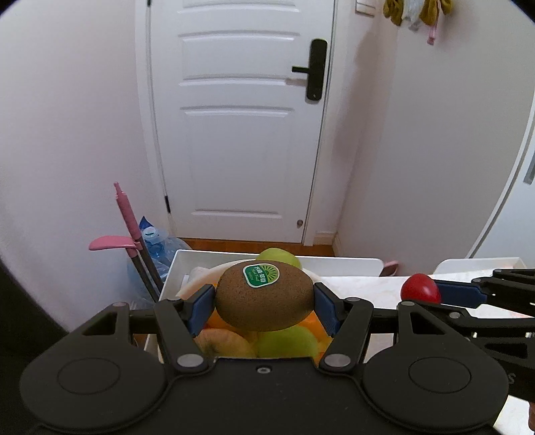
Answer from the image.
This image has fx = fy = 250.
width across the fuzzy brown kiwi at (276, 306) ... 5 cm
distance from camera to the fuzzy brown kiwi at (276, 306) ... 13 cm
